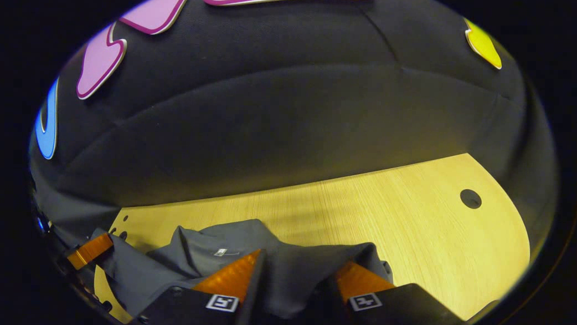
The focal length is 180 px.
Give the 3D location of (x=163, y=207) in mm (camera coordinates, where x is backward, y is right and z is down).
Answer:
(-373, -333, 126)

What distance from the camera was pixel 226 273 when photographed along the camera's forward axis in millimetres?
90

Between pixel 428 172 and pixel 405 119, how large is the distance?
0.17m

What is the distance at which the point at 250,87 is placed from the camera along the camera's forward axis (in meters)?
0.15

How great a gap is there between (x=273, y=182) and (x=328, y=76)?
0.21 metres

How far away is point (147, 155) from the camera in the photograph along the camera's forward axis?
20.3 cm

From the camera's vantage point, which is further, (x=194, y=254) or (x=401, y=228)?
(x=194, y=254)

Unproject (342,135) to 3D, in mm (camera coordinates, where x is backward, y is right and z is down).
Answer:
(-220, 69, -41)

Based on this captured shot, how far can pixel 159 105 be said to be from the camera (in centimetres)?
14.5

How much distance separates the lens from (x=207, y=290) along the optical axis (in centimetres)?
6.4

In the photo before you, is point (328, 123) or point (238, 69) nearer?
point (238, 69)

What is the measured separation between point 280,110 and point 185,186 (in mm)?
245

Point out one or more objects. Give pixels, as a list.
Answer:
- garment [288,277]

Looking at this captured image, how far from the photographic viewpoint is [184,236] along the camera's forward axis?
255 mm

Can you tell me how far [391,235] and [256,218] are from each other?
0.22m

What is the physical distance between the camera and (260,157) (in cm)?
24.2

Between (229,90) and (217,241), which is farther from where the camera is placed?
(217,241)

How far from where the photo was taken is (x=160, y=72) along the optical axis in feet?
0.38
